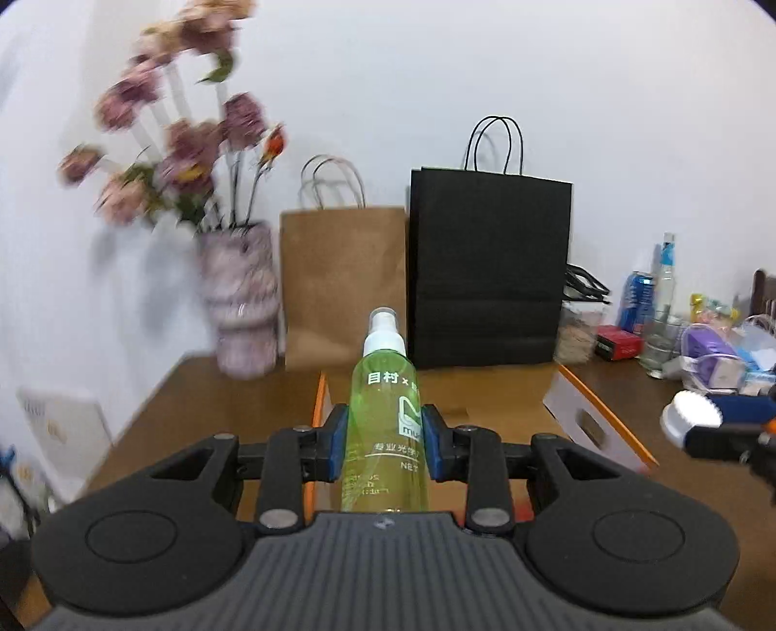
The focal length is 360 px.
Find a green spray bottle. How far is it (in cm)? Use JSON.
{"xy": [383, 470], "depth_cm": 11.6}
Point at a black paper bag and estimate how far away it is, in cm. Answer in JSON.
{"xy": [486, 237], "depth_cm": 52.1}
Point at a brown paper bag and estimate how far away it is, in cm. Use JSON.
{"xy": [340, 257], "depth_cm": 56.7}
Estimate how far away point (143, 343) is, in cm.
65.7
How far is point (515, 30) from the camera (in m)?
0.478
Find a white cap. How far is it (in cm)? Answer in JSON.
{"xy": [383, 336], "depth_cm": 18.0}
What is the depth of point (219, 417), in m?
0.460
